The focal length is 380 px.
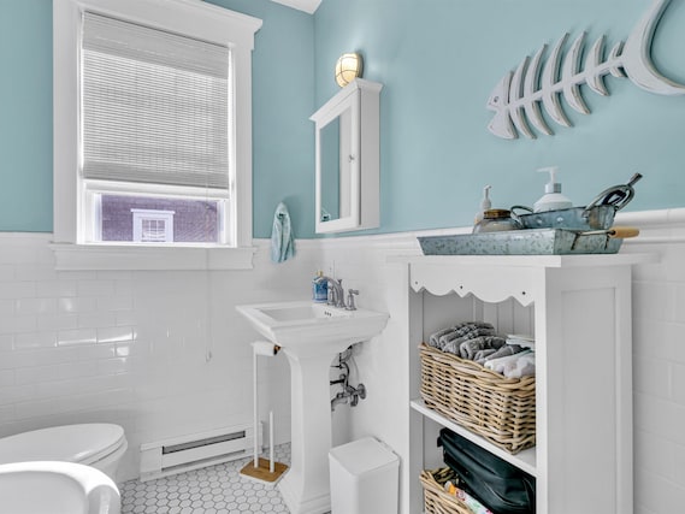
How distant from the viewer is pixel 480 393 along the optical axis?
38.1 inches

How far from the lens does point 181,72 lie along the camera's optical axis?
7.01 feet

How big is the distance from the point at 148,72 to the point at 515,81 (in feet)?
6.15

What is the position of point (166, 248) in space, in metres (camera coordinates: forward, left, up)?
(2.06, 0.95, 0.05)

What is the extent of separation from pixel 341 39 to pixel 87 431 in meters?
2.35

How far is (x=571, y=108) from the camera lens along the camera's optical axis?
1029mm

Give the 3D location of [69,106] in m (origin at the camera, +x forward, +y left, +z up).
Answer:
(1.89, 1.36, 0.75)

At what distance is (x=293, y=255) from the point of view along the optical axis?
237 centimetres

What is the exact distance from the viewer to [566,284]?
82 centimetres

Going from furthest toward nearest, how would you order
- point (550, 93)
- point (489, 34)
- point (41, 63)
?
point (41, 63) > point (489, 34) > point (550, 93)

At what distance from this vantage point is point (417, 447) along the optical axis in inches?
52.0

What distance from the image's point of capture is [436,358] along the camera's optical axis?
1138mm

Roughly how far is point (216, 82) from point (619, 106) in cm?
201

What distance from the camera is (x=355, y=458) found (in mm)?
1545

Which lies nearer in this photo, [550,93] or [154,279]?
[550,93]

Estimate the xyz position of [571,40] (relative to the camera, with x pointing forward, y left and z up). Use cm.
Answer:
(102, -61, 57)

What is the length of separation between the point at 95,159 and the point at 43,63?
50 centimetres

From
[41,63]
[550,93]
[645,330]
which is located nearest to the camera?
[645,330]

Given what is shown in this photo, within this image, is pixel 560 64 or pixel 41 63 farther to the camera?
pixel 41 63

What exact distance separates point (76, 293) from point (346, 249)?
1384 mm

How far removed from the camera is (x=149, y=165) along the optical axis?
2.06 m

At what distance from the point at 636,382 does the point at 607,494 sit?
0.26 m

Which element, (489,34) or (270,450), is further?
(270,450)
